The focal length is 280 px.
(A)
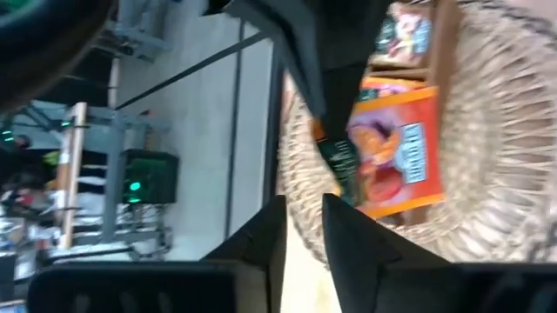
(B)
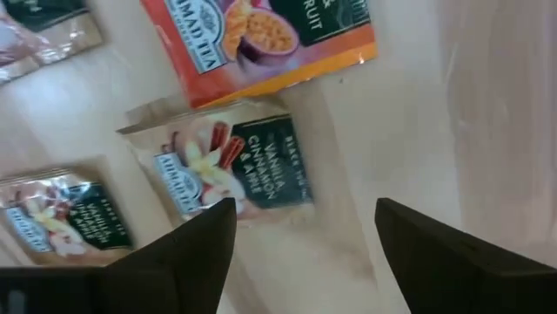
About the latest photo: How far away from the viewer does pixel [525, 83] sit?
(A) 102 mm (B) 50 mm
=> (A)
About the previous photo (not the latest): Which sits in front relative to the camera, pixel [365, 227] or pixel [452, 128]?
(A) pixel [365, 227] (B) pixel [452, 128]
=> (A)
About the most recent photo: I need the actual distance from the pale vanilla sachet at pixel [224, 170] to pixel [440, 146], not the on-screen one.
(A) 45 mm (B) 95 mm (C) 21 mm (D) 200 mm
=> (B)
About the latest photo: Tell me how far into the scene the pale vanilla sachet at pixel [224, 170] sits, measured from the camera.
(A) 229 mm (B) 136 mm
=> (B)
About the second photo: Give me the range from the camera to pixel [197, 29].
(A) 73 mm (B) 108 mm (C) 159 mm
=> (B)
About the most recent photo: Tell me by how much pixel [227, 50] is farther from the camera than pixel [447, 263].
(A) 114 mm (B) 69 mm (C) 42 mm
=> (C)
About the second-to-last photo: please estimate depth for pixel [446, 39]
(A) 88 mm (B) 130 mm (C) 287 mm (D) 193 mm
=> (C)
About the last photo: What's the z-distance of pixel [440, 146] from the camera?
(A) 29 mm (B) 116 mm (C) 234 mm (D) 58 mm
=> (B)
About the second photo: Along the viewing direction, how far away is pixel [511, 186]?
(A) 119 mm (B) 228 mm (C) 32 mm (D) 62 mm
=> (A)
